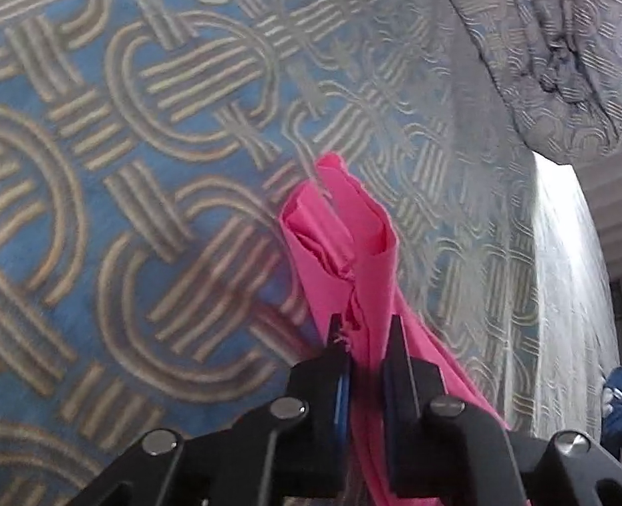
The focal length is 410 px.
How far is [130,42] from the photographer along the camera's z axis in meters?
0.117

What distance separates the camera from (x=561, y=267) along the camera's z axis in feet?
1.810

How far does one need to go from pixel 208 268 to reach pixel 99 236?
1.45 inches

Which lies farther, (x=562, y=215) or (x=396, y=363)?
(x=562, y=215)

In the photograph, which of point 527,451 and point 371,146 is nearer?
point 527,451

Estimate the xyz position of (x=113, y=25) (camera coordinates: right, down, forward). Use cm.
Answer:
(-7.0, -7.4, 11.3)

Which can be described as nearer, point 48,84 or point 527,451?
point 527,451

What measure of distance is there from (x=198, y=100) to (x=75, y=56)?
4.9 cm

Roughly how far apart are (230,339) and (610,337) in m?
1.199

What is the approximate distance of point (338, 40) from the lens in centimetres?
22.2

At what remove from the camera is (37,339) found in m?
0.080

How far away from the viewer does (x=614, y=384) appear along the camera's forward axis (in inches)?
24.57

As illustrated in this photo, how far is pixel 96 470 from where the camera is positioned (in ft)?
0.262

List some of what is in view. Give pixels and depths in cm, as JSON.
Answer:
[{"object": "bed", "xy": [48, 124], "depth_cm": 9.2}]

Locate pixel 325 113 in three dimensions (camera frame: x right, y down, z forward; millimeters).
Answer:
(6, -67, 194)

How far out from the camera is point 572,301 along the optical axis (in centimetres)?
55.9

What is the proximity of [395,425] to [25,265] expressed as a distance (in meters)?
0.091

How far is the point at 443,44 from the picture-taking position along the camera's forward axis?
38.8 centimetres
